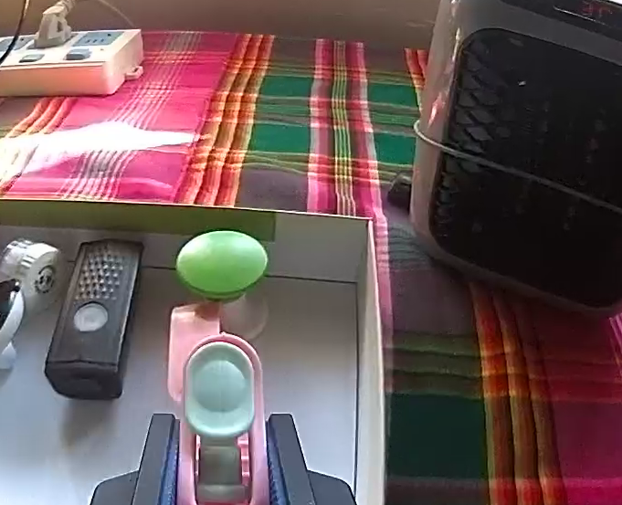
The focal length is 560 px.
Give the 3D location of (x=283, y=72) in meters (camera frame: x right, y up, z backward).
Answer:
(-0.018, 0.136, -0.410)

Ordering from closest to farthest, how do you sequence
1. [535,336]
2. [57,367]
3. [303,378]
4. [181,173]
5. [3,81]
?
[57,367] → [303,378] → [535,336] → [181,173] → [3,81]

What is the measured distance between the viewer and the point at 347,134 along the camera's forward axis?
0.34 m

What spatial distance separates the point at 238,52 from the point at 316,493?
0.40 meters

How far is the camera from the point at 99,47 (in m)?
0.38

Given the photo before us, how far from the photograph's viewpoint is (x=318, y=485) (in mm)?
94

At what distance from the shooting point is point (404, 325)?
22.5 cm

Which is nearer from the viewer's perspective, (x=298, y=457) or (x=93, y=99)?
(x=298, y=457)

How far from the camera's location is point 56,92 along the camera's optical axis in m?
0.37

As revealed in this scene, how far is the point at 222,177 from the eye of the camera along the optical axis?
294mm

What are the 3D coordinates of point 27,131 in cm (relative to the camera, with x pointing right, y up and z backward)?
(-18.1, 8.3, -32.8)

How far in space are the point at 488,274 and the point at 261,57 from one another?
281mm

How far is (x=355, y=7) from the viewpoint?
1.662ft

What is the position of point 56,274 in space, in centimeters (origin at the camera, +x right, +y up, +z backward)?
(-10.4, -0.8, -21.4)

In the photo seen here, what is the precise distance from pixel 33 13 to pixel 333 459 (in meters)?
0.57

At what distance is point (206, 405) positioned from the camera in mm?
107

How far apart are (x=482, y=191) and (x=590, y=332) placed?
0.08 meters

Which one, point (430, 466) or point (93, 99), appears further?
point (93, 99)

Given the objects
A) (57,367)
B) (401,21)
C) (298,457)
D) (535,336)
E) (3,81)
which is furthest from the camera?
(401,21)

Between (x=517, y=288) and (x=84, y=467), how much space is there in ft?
0.61

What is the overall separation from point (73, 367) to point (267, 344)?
0.240 ft

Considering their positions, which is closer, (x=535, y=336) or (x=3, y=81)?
(x=535, y=336)

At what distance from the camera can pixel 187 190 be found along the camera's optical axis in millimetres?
286
